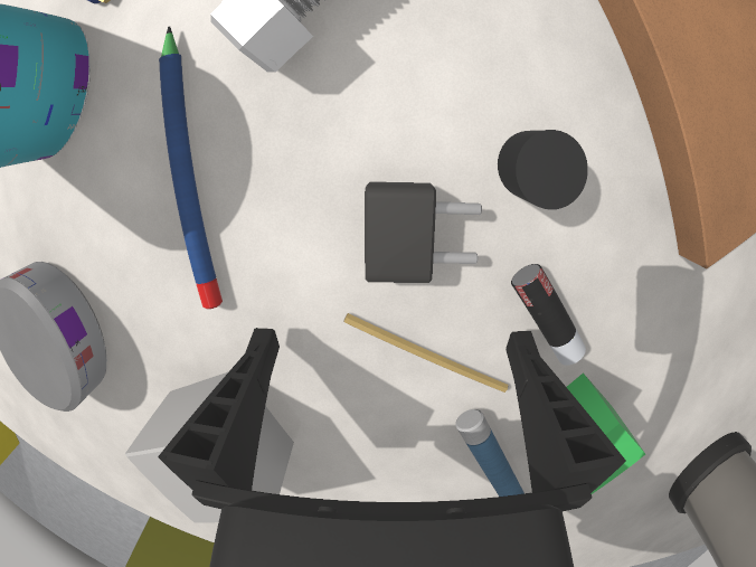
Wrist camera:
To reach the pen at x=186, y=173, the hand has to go left.
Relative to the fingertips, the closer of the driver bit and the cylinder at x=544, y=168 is the driver bit.
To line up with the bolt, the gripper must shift left.
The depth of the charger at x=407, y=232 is 5.0 in.
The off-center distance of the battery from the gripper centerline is 2.5 in to the right.
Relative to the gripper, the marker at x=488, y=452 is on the right.
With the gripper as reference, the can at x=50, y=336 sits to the left.
